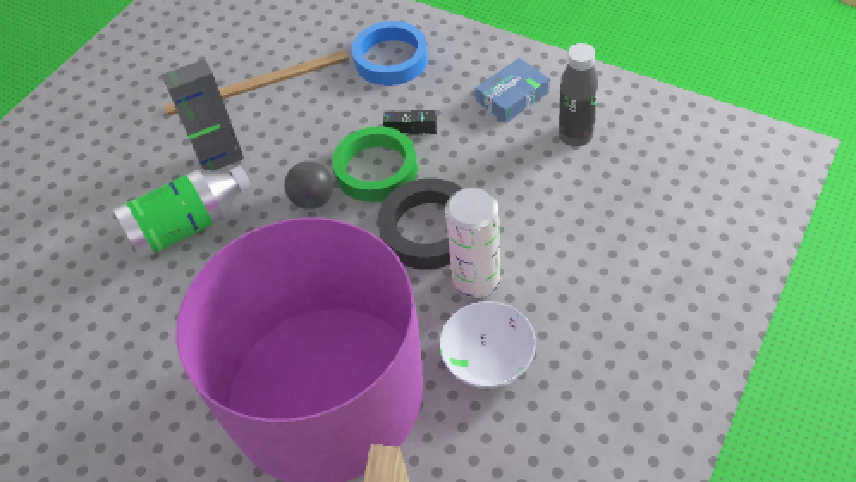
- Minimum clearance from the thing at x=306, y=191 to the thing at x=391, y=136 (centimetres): 0.7 cm
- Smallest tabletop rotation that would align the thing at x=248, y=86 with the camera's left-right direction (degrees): 21 degrees
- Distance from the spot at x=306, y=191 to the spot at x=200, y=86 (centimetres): 16.4 cm
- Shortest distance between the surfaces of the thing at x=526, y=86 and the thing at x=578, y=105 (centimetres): 5.1 cm
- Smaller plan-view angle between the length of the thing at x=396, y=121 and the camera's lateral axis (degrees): 2 degrees
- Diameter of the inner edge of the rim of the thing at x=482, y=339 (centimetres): 9.6 cm
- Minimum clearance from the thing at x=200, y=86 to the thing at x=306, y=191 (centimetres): 8.7 cm
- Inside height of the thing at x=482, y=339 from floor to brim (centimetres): 2.3 cm
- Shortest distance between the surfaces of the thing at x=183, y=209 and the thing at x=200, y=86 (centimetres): 3.1 cm
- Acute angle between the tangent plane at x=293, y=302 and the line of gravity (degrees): 4 degrees
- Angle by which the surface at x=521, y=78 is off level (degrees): 0 degrees
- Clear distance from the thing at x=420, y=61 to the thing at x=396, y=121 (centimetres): 6.9 cm
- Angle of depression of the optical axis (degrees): 54 degrees
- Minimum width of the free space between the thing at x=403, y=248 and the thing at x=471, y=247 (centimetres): 0.8 cm
